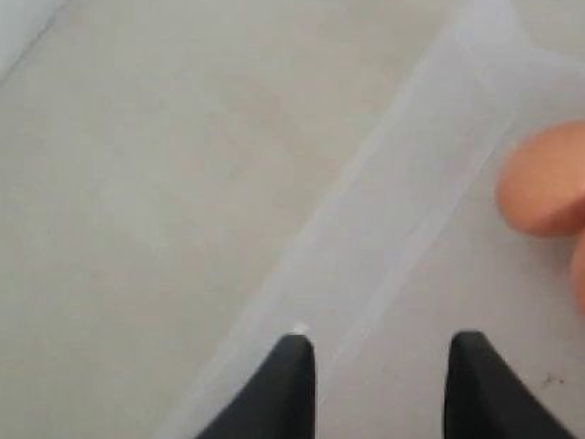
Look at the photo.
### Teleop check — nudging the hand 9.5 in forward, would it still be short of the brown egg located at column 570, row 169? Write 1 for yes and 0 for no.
0

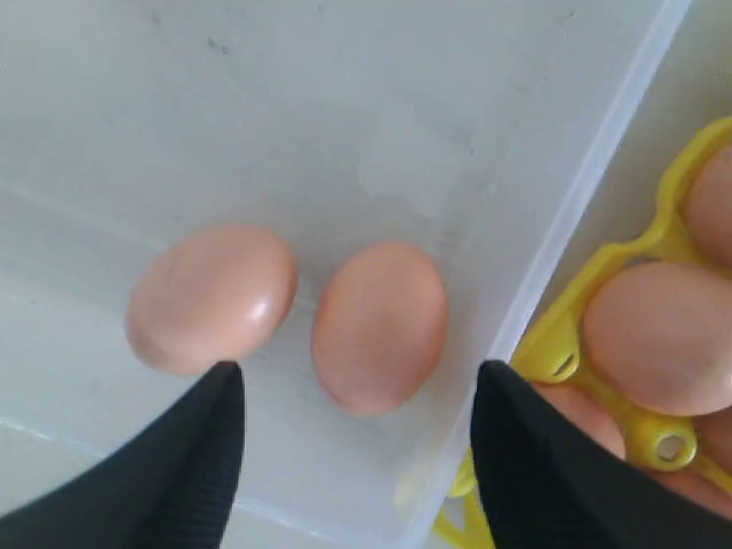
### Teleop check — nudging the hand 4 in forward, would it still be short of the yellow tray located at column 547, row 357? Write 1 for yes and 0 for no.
0

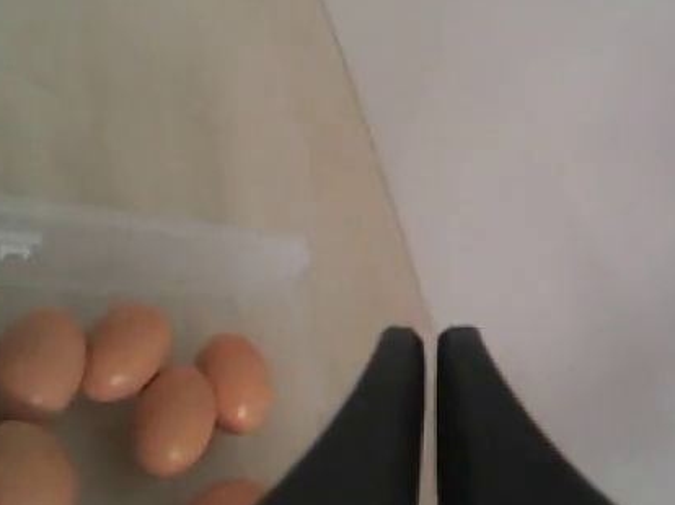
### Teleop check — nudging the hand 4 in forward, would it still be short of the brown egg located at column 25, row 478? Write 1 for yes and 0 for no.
1

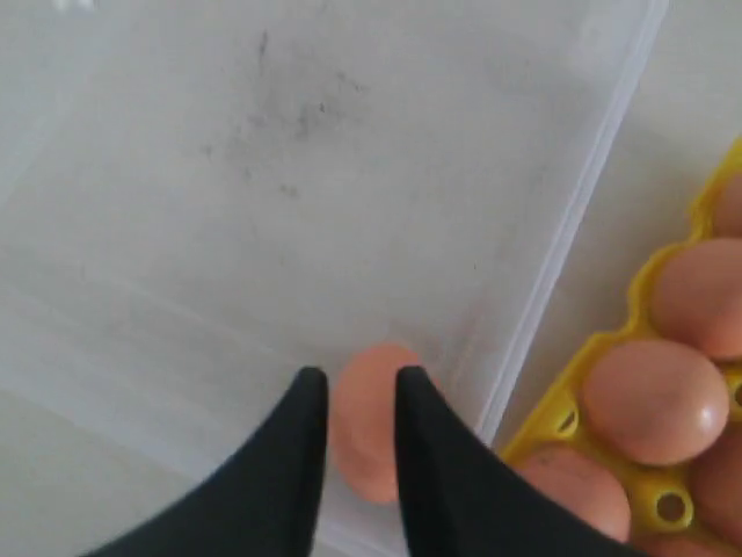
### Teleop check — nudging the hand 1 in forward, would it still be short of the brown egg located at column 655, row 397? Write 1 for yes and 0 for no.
1

